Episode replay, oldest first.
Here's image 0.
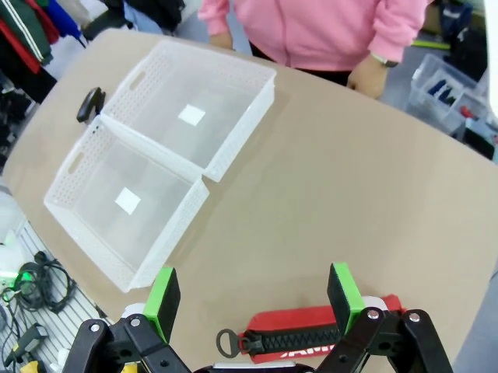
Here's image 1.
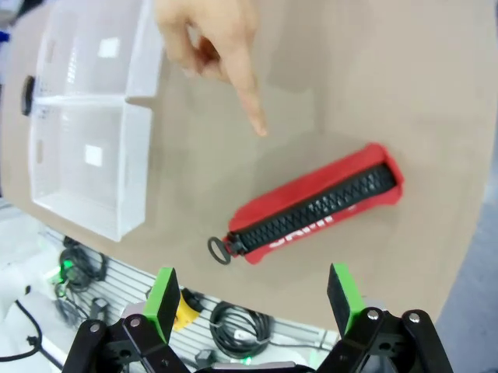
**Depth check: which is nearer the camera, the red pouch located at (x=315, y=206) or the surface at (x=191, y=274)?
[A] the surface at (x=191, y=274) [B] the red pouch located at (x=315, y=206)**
B

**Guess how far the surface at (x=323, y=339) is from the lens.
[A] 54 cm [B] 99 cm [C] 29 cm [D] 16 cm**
A

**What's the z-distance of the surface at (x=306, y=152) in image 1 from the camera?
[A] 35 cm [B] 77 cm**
A

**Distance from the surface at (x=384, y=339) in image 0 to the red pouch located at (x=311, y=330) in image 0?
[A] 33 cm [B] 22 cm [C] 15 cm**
B

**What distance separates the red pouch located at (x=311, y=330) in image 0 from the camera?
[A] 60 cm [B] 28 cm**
B

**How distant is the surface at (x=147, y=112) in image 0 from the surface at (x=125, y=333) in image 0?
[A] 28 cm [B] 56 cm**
B

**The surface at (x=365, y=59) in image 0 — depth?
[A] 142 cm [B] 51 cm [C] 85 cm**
B

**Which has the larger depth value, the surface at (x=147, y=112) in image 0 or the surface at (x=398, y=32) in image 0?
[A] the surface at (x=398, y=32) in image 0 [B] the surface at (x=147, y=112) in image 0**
B

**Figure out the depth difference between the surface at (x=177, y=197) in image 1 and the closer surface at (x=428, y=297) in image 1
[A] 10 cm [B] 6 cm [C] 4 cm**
A

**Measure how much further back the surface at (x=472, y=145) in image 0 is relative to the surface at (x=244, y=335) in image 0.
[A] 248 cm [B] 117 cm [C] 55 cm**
C

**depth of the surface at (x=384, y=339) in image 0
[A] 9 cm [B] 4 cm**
A

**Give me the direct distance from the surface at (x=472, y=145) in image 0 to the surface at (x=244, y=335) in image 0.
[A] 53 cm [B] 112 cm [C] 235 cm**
B

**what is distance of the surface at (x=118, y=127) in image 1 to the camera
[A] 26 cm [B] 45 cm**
B

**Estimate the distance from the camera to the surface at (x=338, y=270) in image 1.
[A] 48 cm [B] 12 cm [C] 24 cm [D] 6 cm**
B

